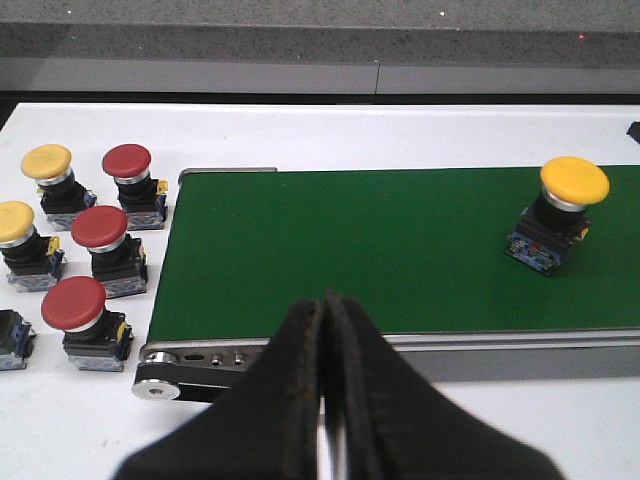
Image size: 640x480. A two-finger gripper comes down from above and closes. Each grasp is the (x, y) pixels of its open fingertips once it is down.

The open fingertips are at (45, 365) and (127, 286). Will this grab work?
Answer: Yes

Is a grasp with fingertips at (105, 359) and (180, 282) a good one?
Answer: No

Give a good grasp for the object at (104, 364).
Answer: [[42, 346], [133, 304]]

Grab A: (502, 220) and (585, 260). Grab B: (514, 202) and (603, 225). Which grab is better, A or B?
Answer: B

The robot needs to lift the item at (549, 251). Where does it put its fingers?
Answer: [[512, 190], [606, 230]]

